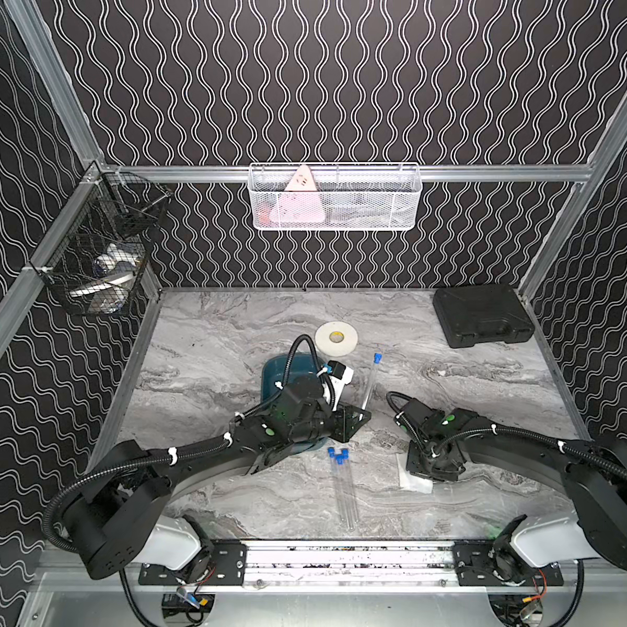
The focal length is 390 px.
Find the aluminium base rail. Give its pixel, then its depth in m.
(266, 566), 0.768 m
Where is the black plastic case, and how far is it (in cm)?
(471, 314), 109.8 cm
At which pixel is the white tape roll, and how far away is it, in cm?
(336, 338), 110.9 cm
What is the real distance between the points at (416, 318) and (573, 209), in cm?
48.8
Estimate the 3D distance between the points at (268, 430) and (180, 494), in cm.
18.1
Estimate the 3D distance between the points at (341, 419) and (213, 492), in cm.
35.8
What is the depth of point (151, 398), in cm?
99.4
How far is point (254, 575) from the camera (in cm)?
75.1
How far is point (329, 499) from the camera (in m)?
0.843
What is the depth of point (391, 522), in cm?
81.4
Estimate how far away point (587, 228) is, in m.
0.999
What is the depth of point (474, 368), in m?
1.058
